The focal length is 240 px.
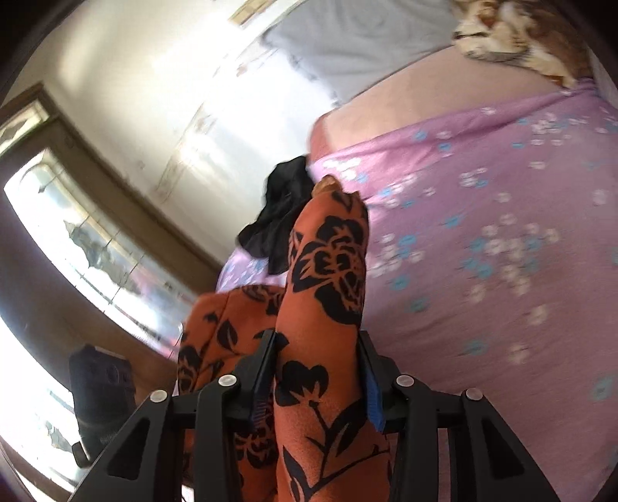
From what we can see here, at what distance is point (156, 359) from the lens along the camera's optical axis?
83.8cm

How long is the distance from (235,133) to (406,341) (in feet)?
3.026

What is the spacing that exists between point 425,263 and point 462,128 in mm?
311

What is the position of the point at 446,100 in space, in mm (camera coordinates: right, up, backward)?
(267, 345, -327)

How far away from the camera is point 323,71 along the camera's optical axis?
0.469 metres

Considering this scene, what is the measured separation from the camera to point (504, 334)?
0.158 metres

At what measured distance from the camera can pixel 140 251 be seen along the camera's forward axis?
937 millimetres

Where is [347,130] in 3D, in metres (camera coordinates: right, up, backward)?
(0.079, 0.326, -0.475)

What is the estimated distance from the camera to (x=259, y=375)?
0.079 m

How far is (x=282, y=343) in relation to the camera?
0.101m

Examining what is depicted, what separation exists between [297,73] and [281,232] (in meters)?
0.548

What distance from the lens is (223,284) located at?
806 mm

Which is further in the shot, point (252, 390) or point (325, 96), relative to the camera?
point (325, 96)

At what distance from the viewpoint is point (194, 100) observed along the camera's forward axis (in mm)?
682

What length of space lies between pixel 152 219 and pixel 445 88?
132.2 cm

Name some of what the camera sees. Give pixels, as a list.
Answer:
- wood-framed window (77, 239)

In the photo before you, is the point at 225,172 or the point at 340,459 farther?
the point at 225,172

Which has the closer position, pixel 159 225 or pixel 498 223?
pixel 498 223
